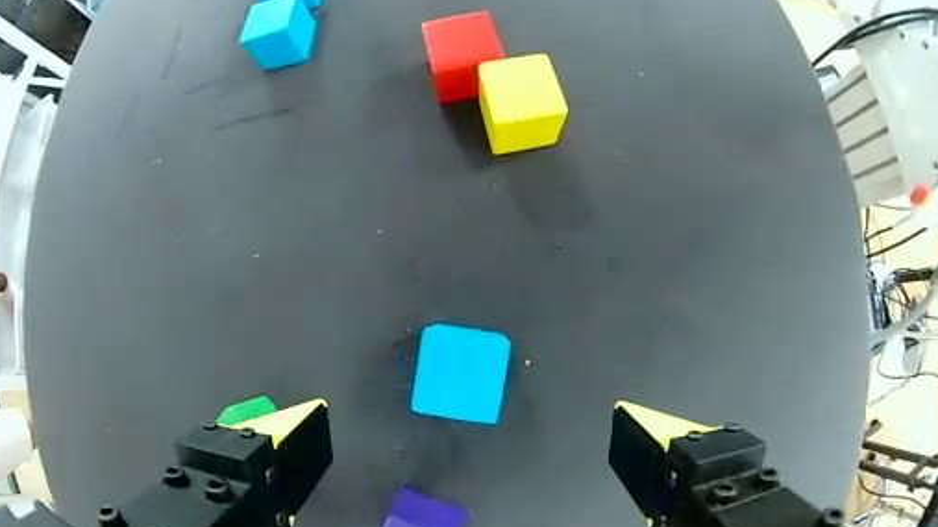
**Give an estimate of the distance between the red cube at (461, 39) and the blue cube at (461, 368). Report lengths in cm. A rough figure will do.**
Approx. 13 centimeters.

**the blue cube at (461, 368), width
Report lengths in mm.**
Approx. 30 millimeters.

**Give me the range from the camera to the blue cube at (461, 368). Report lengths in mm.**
Approx. 129 millimeters.

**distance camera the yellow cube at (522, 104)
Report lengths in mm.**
Approx. 139 millimeters.

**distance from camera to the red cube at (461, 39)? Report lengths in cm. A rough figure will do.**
Approx. 15 centimeters.

